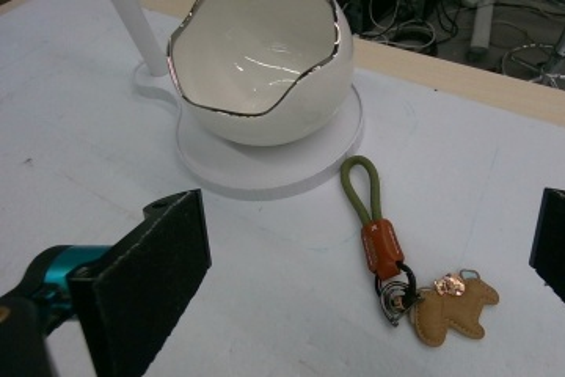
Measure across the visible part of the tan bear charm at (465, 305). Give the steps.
Real size: about 5.6 cm
Opposite edges: (412, 315), (498, 299)
Size in pixels = sqrt((498 - 412)^2 + (315 - 299)^2) = 87 px
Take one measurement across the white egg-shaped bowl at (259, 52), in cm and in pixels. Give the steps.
Real size: about 13.1 cm
Opposite edges: (170, 73), (352, 73)
Size in pixels = 352 - 170 = 182 px
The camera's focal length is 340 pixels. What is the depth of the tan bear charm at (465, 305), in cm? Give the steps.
Distance from the camera = focal length * real size / size in pixels = 340 * 5.6 / 87 = 21.9 cm
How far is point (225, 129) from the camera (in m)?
0.240
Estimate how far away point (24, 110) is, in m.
0.349
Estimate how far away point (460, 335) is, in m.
0.204
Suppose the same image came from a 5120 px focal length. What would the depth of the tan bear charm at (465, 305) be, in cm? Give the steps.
Distance from the camera = focal length * real size / size in pixels = 5120 * 5.6 / 87 = 329.6 cm
